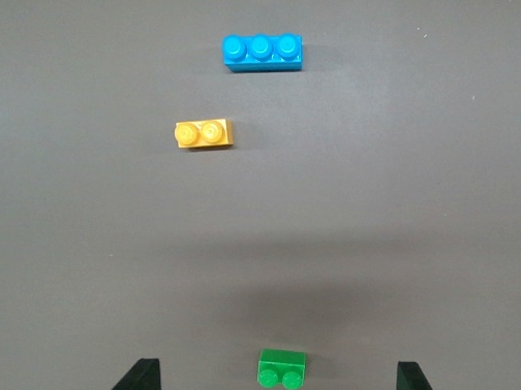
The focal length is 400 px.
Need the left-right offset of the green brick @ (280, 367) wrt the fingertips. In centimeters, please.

Left: 2.5 centimeters.

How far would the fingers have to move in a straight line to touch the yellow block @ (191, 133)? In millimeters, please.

Approx. 397 millimeters.

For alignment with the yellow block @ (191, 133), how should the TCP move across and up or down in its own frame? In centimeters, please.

Left: 13.3 centimeters, then up: 13.8 centimeters.

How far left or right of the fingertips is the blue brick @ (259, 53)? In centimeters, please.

Left: 4.5 centimeters.

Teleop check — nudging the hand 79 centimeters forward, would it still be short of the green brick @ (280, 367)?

Nope.

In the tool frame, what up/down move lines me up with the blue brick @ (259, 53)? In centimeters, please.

Up: 23.0 centimeters.

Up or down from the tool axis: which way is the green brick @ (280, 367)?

Down.

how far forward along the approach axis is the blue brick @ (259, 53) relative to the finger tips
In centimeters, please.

Approx. 32.9 centimeters.

